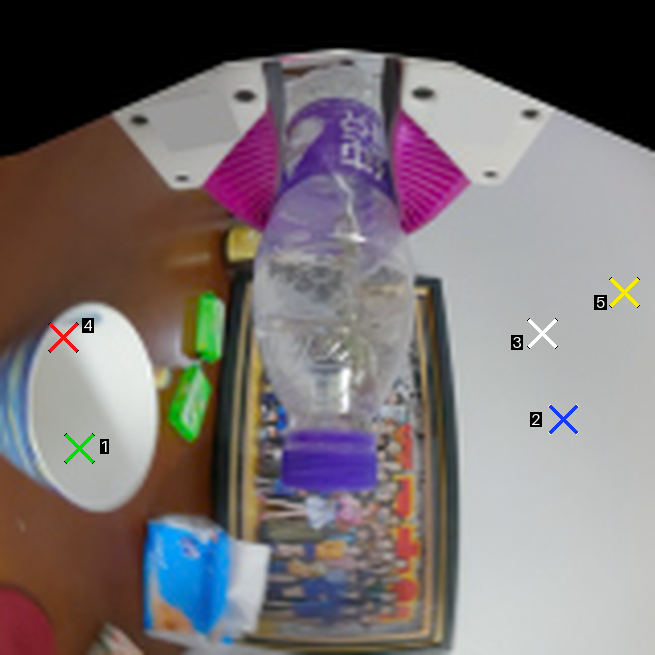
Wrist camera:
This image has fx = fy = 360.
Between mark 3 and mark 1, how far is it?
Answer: 0.695 metres
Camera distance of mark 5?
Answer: 0.615 metres
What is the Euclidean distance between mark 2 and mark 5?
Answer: 0.390 metres
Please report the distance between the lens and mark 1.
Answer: 0.147 metres
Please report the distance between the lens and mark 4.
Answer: 0.149 metres
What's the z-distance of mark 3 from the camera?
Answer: 0.587 metres
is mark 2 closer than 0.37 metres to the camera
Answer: nope
